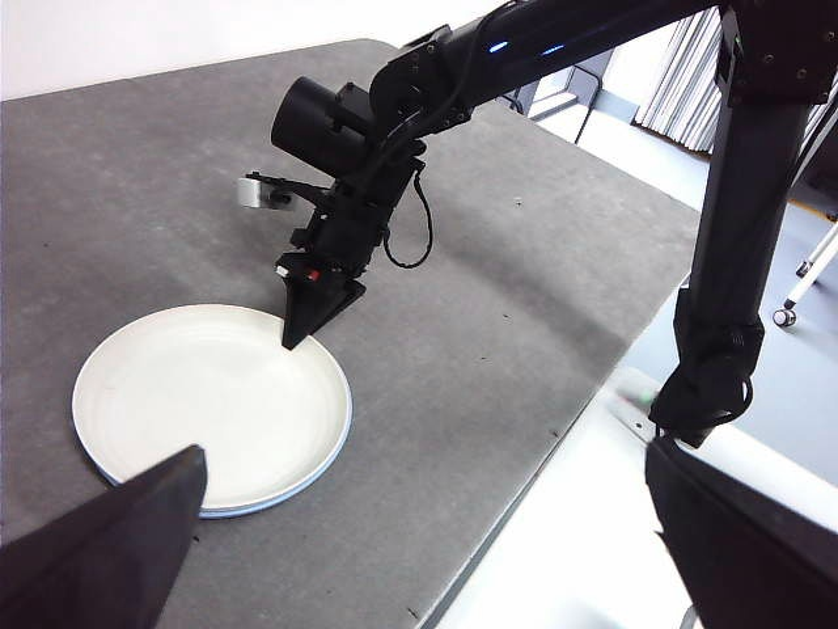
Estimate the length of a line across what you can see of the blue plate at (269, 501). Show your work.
Actual span ~ 21.0 cm
Opposite edges: (86, 359), (338, 454)
Span in pixels = sqrt((338 - 86)**2 + (454 - 359)**2) = 269 px
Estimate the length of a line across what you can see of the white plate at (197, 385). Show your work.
Actual span ~ 21.0 cm
Opposite edges: (86, 359), (339, 454)
Span in pixels = sqrt((339 - 86)**2 + (454 - 359)**2) = 270 px
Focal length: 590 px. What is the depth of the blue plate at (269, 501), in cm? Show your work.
Depth = focal length * actual span / span in pixels = 590 * 21.0 / 269 = 46.1 cm
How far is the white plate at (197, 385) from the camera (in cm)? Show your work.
Depth = focal length * actual span / span in pixels = 590 * 21.0 / 270 = 45.9 cm
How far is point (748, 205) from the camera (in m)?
0.47
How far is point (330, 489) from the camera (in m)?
0.47
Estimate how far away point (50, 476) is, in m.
0.42
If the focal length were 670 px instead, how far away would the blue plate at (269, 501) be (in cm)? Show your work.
Depth = focal length * actual span / span in pixels = 670 * 21.0 / 269 = 52.3 cm
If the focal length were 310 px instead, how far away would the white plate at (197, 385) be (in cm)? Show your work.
Depth = focal length * actual span / span in pixels = 310 * 21.0 / 270 = 24.1 cm
